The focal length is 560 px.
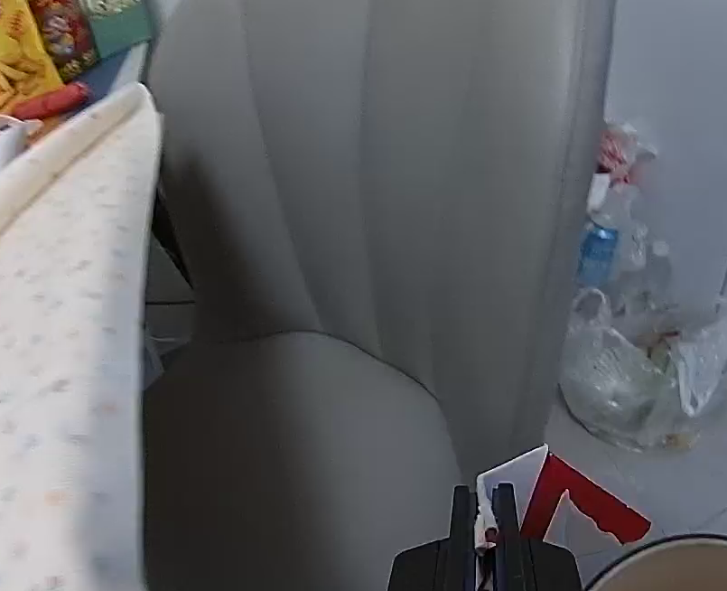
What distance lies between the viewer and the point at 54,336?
230 millimetres

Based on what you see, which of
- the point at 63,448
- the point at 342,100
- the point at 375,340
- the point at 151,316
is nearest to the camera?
the point at 63,448

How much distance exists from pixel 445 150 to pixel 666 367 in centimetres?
61.0

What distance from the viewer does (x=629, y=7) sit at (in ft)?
2.525

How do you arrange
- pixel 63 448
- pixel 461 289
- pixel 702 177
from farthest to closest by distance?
pixel 702 177 → pixel 461 289 → pixel 63 448

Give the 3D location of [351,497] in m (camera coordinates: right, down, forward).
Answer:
(-0.014, 0.173, 0.462)

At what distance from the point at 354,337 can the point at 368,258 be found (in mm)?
108

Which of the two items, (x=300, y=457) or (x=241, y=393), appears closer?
(x=300, y=457)

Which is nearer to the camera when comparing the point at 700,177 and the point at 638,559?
the point at 638,559

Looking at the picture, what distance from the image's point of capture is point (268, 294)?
0.607 m

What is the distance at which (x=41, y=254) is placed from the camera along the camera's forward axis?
11.63 inches

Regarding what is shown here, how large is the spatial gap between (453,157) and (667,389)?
61.7cm

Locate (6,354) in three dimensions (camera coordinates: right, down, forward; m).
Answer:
(-0.178, 0.022, 0.231)

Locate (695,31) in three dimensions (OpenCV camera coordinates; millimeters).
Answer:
(468, -419, 658)

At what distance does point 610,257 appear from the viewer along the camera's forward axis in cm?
82.8

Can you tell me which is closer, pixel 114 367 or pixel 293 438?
pixel 114 367

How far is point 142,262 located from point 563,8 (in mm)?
252

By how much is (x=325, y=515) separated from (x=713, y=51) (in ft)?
2.611

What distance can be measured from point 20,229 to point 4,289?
72 millimetres

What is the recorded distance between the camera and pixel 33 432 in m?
0.188

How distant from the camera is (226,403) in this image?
0.573m

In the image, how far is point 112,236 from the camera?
0.964 feet

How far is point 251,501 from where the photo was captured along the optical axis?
0.482m
